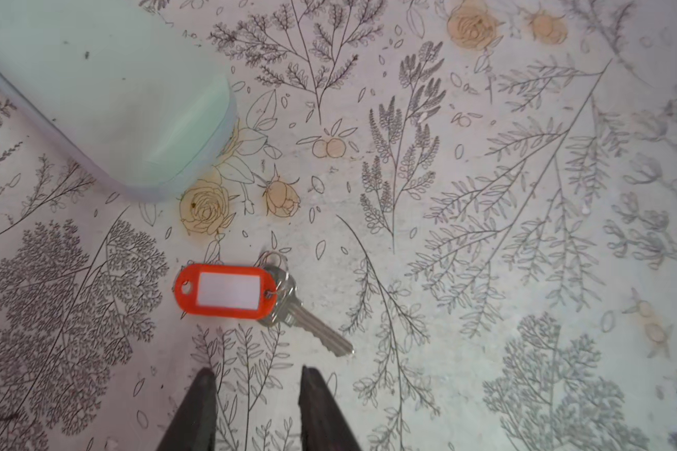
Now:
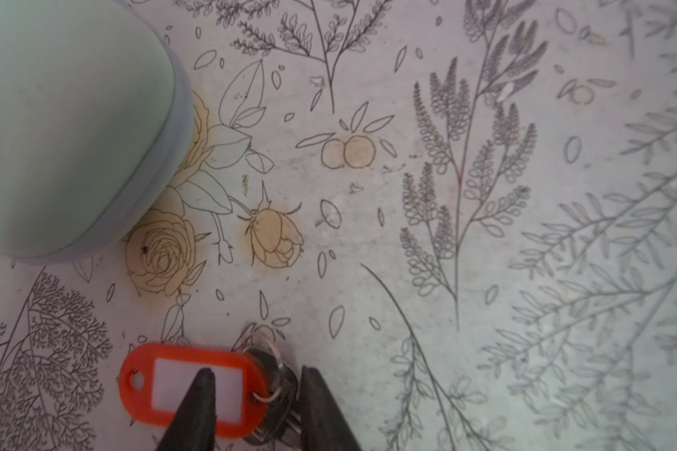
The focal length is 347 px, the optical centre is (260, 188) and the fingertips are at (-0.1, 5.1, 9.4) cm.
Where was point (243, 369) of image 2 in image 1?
[261, 276]
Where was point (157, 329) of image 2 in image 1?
[201, 256]
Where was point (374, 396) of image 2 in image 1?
[343, 293]
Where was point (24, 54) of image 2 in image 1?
[150, 70]
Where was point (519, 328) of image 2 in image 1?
[429, 252]
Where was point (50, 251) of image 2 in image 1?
[155, 184]
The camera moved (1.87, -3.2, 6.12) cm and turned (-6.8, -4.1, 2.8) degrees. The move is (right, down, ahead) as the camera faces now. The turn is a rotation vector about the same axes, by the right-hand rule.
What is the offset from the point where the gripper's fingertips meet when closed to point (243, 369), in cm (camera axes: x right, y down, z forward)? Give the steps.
Match in image 1: (261, 276)
Lens distortion: small
Corrected for the turn = (261, 276) rotated by (6.8, 4.1, -2.8) degrees = (289, 233)
Disparity in y = 233 − 369 = -136 px
Pixels from centre = 233 − 188 = 45 px
Depth = (focal length × move down − pixels from centre × move ahead) ÷ disparity = (347 × (-3.2) − 45 × 6.12) ÷ (-136) = (-1110.4 − 275.4) ÷ (-136) = -1385.8 ÷ (-136) = 10.2 cm
Right of the camera ≈ -0.5 cm
Down from the camera ≈ 4.9 cm
From the fingertips = (right, down, depth) − fingertips = (-0.5, 4.9, 10.2) − (-0.1, 5.1, 9.4) = (-0.4, -0.2, 0.8) cm
Between the fingers? maybe
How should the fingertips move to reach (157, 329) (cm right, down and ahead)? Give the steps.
Match in image 1: (201, 256)
Lens distortion: small
Corrected for the turn = (201, 256) rotated by (6.8, 4.1, -2.8) degrees = (229, 216)
Disparity in y = 216 − 329 = -113 px
Pixels from centre = 216 − 188 = 28 px
Depth = (focal length × move down − pixels from centre × move ahead) ÷ disparity = (347 × (-3.2) − 28 × 6.12) ÷ (-113) = (-1110.4 − 171.36) ÷ (-113) = -1281.76 ÷ (-113) = 11.3 cm
Right of the camera ≈ -3.3 cm
Down from the camera ≈ 4.3 cm
From the fingertips = (right, down, depth) − fingertips = (-3.3, 4.3, 11.3) − (-0.1, 5.1, 9.4) = (-3.2, -0.8, 1.9) cm
Between the fingers? no
